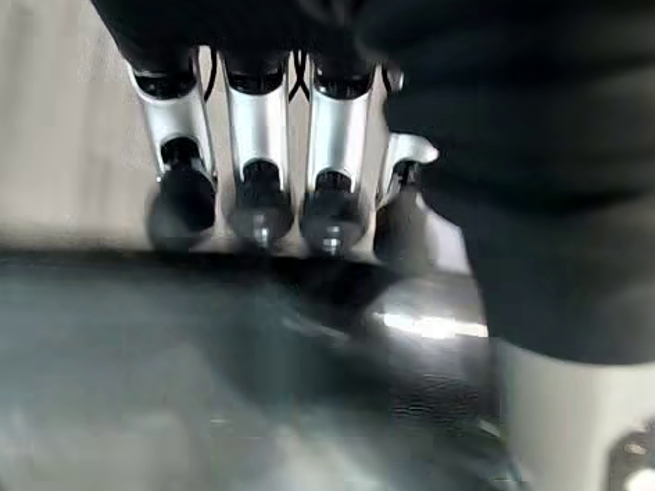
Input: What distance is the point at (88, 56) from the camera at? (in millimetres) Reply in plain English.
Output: From the viewpoint of this photo, the point at (88, 56) is 673 mm away.
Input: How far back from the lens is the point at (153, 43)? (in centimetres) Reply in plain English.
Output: The point at (153, 43) lies at roughly 10.1 cm from the camera.
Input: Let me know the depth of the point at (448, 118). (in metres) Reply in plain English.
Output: Looking through the camera, the point at (448, 118) is about 0.061 m away.
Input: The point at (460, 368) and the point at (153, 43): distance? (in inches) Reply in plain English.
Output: The actual distance between the point at (460, 368) and the point at (153, 43) is close to 4.9 in.
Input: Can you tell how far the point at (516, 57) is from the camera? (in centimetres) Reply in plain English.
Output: The estimated depth of the point at (516, 57) from the camera is 4.7 cm.
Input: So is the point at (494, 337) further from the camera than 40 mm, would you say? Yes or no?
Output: yes
